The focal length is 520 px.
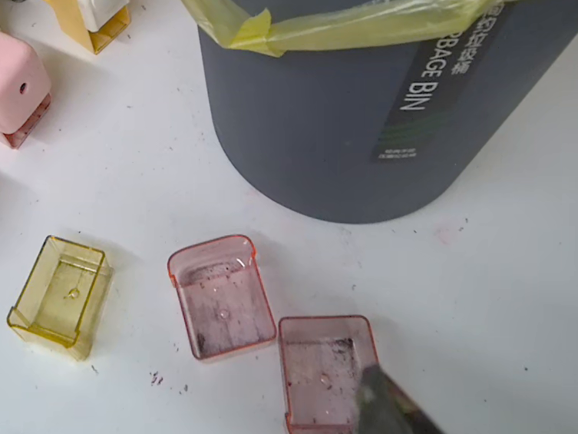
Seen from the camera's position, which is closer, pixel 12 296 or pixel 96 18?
pixel 12 296

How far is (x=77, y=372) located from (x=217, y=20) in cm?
23.1

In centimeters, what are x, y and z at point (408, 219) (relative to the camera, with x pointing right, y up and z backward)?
(7.4, 0.2, -38.9)

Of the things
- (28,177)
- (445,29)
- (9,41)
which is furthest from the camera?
(28,177)

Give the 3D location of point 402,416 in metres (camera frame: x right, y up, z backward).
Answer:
(0.015, -0.027, -0.093)

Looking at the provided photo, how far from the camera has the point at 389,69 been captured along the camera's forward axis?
0.738 ft

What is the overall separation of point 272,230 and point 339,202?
5.2cm

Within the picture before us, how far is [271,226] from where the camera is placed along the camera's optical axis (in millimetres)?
375

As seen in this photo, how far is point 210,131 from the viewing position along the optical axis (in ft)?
1.312

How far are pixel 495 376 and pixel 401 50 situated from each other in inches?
8.25

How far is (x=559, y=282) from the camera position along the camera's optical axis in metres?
0.383

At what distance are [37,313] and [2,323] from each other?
26 millimetres

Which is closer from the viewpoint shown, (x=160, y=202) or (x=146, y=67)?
(x=160, y=202)

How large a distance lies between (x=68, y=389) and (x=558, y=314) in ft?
0.962

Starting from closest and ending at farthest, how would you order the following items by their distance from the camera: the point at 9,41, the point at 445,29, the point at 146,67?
the point at 445,29 → the point at 9,41 → the point at 146,67

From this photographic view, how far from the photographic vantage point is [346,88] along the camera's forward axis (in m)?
0.240

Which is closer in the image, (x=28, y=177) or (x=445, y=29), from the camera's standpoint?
(x=445, y=29)

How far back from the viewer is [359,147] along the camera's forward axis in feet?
0.936

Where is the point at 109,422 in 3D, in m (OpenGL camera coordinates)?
(-0.107, -0.114, -0.316)

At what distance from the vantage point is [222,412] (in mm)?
328

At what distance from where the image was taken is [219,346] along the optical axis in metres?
0.341

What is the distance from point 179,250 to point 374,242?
129mm

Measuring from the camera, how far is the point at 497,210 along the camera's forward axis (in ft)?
1.307
